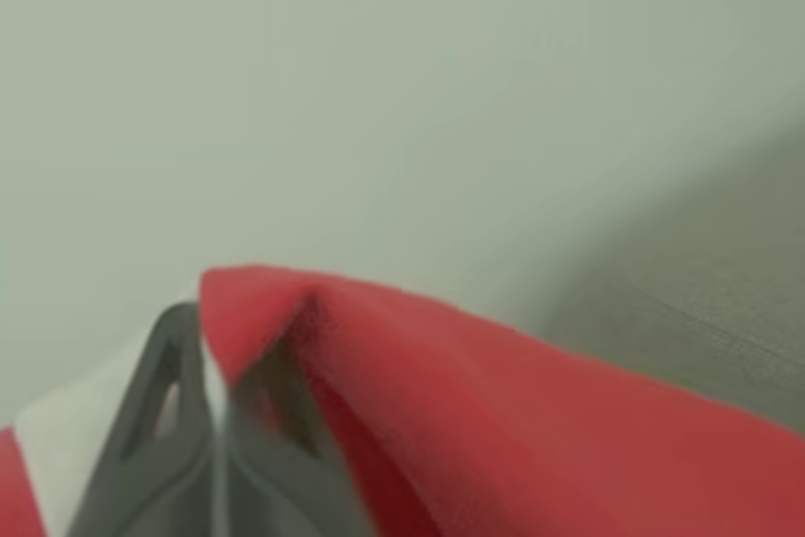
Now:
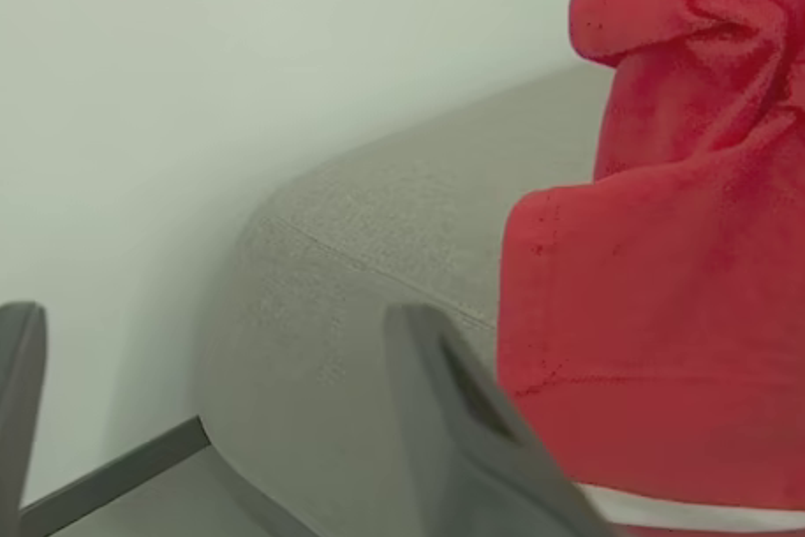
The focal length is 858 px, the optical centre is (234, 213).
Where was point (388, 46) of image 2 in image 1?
[727, 63]
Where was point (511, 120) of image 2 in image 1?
out of view
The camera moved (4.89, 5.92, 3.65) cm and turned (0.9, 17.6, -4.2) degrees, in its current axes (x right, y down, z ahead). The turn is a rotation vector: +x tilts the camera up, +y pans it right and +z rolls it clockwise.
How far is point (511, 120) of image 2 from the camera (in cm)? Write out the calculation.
Same point in image 1: out of view, so can't triangulate
Depth ≈ 74.2 cm
